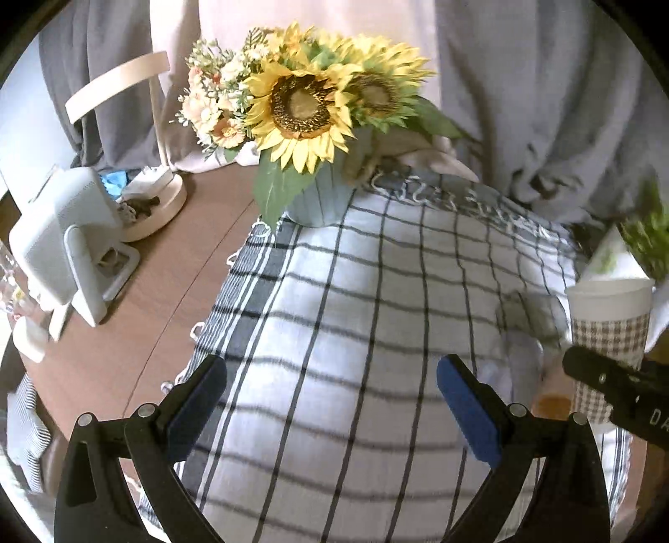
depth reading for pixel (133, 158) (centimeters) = 46.8
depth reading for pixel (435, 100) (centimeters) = 33.8
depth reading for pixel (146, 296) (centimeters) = 29.0
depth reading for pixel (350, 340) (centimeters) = 26.5
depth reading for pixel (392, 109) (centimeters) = 17.1
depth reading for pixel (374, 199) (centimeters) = 41.0
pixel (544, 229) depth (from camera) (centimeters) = 37.6
